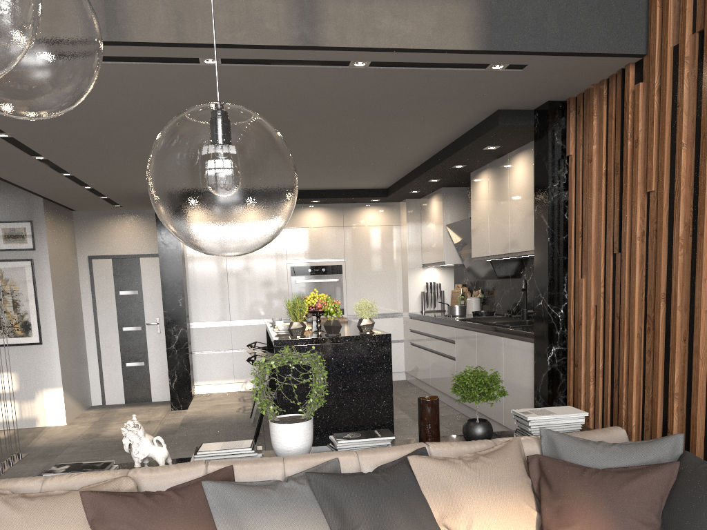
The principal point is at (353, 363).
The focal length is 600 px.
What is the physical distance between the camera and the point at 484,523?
2.35m

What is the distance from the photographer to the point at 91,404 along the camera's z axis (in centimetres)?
838

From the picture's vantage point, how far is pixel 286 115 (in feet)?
12.9

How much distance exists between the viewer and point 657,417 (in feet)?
10.3

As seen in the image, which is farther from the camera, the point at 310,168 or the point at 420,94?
the point at 310,168

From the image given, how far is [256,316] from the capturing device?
758 centimetres

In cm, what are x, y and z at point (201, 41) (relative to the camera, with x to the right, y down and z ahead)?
(-68, -145, 272)

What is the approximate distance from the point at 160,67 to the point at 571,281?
2710 millimetres

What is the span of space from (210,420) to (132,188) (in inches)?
105

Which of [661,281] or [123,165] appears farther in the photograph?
[123,165]

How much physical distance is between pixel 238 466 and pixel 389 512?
27.2 inches

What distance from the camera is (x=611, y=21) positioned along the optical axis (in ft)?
9.92

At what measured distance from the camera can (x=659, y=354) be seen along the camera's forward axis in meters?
3.10

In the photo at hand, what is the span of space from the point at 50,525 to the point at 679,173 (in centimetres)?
311

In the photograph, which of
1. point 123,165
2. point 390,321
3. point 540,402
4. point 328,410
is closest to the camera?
point 540,402

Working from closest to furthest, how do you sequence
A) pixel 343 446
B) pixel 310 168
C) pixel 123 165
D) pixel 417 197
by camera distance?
pixel 343 446 < pixel 123 165 < pixel 310 168 < pixel 417 197

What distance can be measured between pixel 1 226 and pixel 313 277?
3.60m

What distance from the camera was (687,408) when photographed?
9.73 feet

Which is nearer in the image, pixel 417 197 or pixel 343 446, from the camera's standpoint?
pixel 343 446

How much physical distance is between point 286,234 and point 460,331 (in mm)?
2852

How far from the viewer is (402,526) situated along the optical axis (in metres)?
2.30

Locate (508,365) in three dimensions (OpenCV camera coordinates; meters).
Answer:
(1.21, 0.02, 4.73)

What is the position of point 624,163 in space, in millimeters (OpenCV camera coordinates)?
(1475, -1086, 3288)
